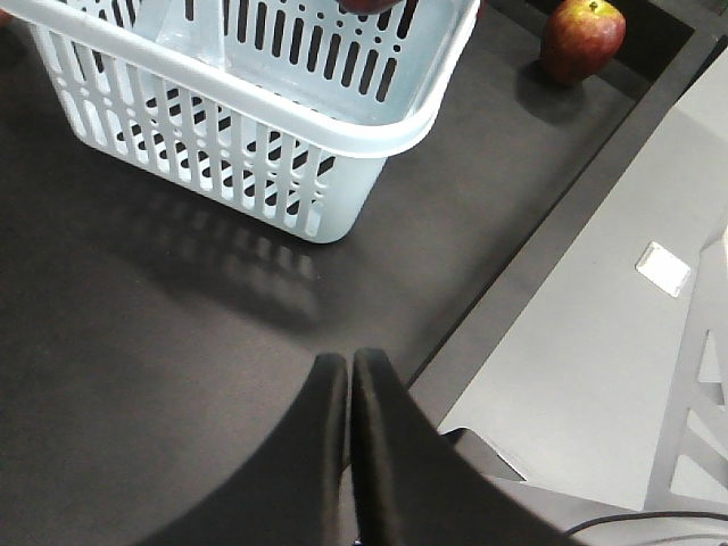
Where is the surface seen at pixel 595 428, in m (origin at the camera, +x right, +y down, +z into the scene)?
(0.498, 0.374, 1.169)

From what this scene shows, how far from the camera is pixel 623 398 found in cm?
121.6

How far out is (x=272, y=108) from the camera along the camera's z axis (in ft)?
0.93

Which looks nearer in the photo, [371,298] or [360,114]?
[371,298]

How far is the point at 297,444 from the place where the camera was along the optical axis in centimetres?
8.0

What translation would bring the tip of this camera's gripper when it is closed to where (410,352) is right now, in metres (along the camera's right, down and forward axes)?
(0.039, 0.043, 0.269)

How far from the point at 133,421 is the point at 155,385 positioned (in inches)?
0.93

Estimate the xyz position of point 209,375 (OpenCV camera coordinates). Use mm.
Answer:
(-90, 81, 353)

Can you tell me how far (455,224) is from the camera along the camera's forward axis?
45.6cm

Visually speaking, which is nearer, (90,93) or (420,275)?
(90,93)

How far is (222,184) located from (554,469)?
0.99m

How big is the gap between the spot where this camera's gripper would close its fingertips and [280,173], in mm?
243

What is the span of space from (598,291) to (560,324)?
0.14m

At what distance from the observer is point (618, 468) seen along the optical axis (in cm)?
114.4

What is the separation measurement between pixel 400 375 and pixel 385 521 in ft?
1.03

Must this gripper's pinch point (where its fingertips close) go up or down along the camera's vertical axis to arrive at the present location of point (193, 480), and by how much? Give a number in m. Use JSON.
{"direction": "down", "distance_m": 0.102}

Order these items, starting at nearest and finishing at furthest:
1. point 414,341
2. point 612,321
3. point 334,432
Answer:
1. point 334,432
2. point 414,341
3. point 612,321

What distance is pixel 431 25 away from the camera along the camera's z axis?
41.0 centimetres

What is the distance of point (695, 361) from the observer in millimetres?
430

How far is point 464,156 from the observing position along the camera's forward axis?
19.68 inches

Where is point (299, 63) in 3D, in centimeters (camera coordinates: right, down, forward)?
(-4.6, -15.8, 48.4)

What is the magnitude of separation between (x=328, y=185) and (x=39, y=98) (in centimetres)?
25.8

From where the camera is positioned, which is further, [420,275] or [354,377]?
[420,275]

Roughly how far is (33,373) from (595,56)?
52.2 cm

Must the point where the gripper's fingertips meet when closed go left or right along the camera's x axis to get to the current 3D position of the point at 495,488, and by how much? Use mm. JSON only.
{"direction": "right", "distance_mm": 18}

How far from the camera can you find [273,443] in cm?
8.1

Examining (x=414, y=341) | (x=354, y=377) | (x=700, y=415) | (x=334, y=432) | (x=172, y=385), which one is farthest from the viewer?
(x=700, y=415)
